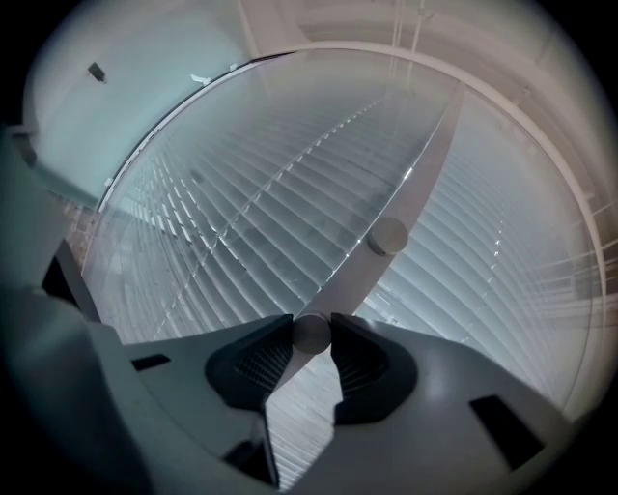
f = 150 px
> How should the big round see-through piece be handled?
Move it slowly and keep it from knocking against anything, in case it scratches or cracks.
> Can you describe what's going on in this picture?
A fisheye view shows a gripper with dark, ridged fingertips in front of a large, round, see-through surface. Rows of pale slanted stripes show on or through that surface, and a grey band with round grey discs crosses it. The surroundings are pale, with a greenish tint on the left and a warmer one on the right.
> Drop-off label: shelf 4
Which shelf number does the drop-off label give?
The label gives shelf 4.
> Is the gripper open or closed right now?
Mostly closed
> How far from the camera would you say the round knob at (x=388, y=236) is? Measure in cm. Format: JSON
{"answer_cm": 10.8}
